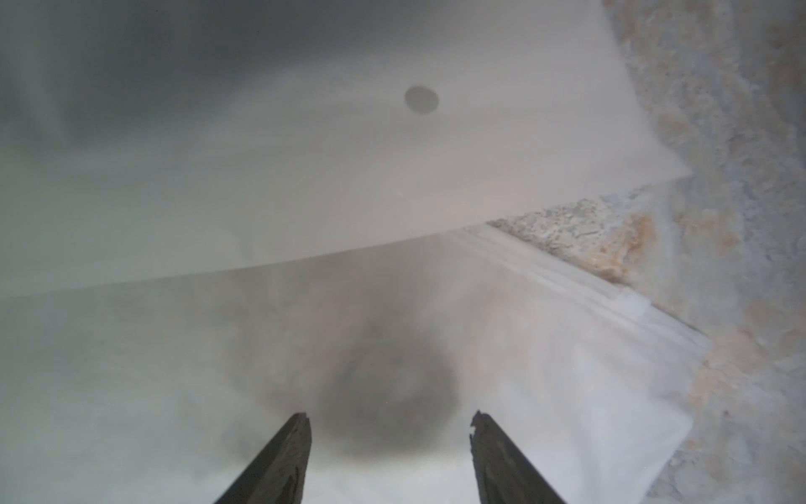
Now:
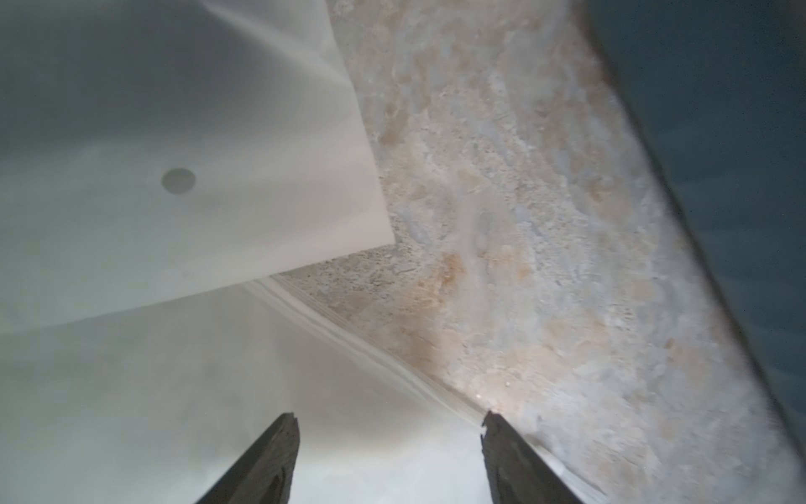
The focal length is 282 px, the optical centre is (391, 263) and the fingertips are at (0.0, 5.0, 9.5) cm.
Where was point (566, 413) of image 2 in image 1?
[759, 412]
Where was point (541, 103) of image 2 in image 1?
[775, 30]
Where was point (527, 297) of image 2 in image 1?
[727, 272]
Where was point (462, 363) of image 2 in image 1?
[642, 343]
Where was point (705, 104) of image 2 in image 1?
out of view
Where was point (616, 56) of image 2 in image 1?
out of view
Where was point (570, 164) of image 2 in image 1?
[802, 109]
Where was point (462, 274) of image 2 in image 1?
[652, 241]
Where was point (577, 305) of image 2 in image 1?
[788, 286]
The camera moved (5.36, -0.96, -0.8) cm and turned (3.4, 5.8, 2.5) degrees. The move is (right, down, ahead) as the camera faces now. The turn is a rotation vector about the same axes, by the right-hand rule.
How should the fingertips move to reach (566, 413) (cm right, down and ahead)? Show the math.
In image 1: (759, 412)
Lens distortion: small
Without the rotation = (759, 412) rotated by (-3.4, -5.8, -2.5) degrees = (705, 401)
Disparity in x = 705 − 566 = 139 px
Pixels from centre = 705 − 391 = 314 px
Depth = (focal length × move right − pixels from centre × move ahead) / disparity = (282 × 5.36 − 314 × (-0.8)) / 139 = (1511.52 − (-251.2)) / 139 = 1762.72 / 139 = 12.7 cm
Right of the camera ≈ 7.9 cm
Down from the camera ≈ 6.3 cm
Offset = (right, down, depth) − fingertips = (7.9, 6.3, 12.7) − (0.0, 5.0, 9.5) = (7.9, 1.3, 3.2) cm
If I closed now, would that point be between the fingertips? no
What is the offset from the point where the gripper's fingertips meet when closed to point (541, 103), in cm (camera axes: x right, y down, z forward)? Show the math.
In image 1: (775, 30)
Lens distortion: small
Without the rotation = (775, 30) rotated by (-3.4, -5.8, -2.5) degrees = (682, 67)
Disparity in x = 682 − 541 = 141 px
Pixels from centre = 682 − 391 = 291 px
Depth = (focal length × move right − pixels from centre × move ahead) / disparity = (282 × 5.36 − 291 × (-0.8)) / 141 = (1511.52 − (-232.8)) / 141 = 1744.32 / 141 = 12.4 cm
Right of the camera ≈ 6.6 cm
Down from the camera ≈ -6.7 cm
Offset = (right, down, depth) − fingertips = (6.6, -6.7, 12.4) − (0.0, 5.0, 9.5) = (6.6, -11.7, 2.9) cm
If I closed now, would that point be between the fingertips? no
